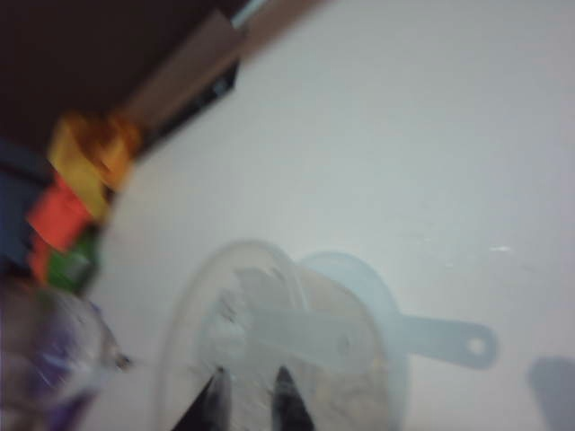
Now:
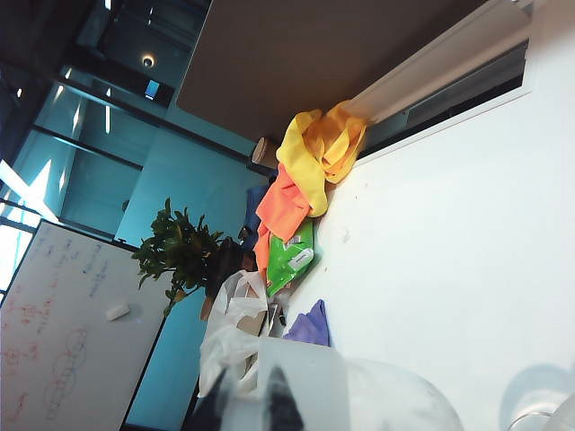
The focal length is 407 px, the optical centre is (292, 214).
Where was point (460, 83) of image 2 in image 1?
[201, 89]
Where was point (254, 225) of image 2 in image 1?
[32, 239]
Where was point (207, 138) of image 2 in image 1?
[15, 170]
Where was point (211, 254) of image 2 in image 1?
out of view
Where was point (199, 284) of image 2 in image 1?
out of view
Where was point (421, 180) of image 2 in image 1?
[172, 170]
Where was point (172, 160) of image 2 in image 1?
out of view
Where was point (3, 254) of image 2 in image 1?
out of view
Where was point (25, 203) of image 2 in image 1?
out of view
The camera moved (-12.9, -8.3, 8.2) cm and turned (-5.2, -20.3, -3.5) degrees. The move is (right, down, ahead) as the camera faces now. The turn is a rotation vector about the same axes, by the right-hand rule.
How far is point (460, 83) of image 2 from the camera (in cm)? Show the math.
Same point in image 1: (201, 89)
Lens distortion: small
Without the rotation = (201, 89) rotated by (5.2, 20.3, 3.5) degrees = (356, 48)
Parallax in x = 356 - 460 = -104 px
Pixels from centre = 356 - 292 = 64 px
Depth = (focal length × move right - pixels from centre × move ahead) / parallax = (407 × (-12.9) - 64 × 8.2) / (-104) = (-5250.3 - 524.8) / (-104) = -5775.1 / (-104) = 55.5 cm
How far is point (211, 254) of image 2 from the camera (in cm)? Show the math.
Same point in image 1: out of view, so can't triangulate
Depth ≈ 96.6 cm
